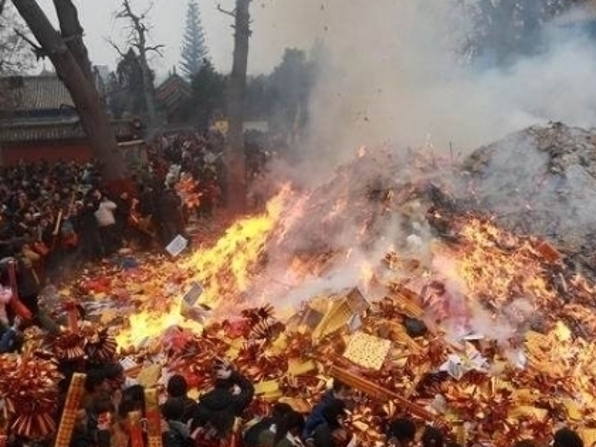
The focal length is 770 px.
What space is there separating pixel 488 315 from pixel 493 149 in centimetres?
424

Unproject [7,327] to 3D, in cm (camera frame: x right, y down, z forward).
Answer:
(-342, 122, 886)

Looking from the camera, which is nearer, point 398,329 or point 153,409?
point 153,409

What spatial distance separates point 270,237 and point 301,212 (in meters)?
0.66

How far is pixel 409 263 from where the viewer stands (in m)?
9.73

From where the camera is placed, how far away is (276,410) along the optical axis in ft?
19.7

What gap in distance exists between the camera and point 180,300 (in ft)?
37.2

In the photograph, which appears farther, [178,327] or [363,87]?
[363,87]

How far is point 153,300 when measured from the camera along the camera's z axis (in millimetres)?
11757

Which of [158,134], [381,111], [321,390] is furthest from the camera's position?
[158,134]

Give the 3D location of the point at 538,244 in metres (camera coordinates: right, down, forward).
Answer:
(3.11, 0.28, 10.30)

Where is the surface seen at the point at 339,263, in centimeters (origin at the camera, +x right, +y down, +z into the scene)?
(55, 54, 1047)

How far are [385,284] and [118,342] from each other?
12.1 ft

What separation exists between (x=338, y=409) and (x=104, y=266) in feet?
33.9

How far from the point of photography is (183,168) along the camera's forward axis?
2262cm

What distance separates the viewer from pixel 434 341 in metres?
8.21

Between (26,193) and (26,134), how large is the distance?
53.5 feet

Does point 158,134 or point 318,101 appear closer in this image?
point 318,101

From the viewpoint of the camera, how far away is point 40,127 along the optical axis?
3464 centimetres

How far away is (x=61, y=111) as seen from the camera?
47661 mm

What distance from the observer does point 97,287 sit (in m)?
13.4

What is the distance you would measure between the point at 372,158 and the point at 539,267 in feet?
12.6

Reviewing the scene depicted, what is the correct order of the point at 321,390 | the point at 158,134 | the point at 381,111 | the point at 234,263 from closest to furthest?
the point at 321,390 < the point at 234,263 < the point at 381,111 < the point at 158,134
